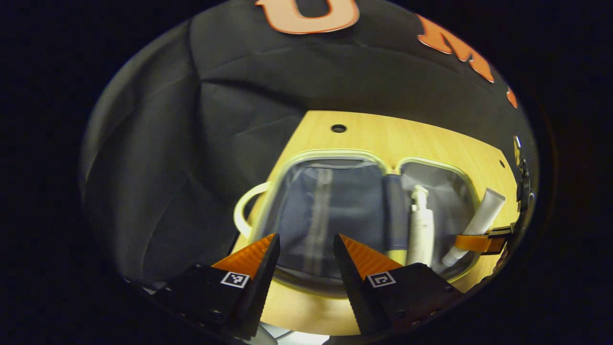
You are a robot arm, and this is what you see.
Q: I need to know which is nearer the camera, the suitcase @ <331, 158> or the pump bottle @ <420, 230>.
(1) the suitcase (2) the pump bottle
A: (2) the pump bottle
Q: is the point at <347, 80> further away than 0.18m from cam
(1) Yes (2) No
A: (1) Yes
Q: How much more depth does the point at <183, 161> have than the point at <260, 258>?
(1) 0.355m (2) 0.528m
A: (1) 0.355m
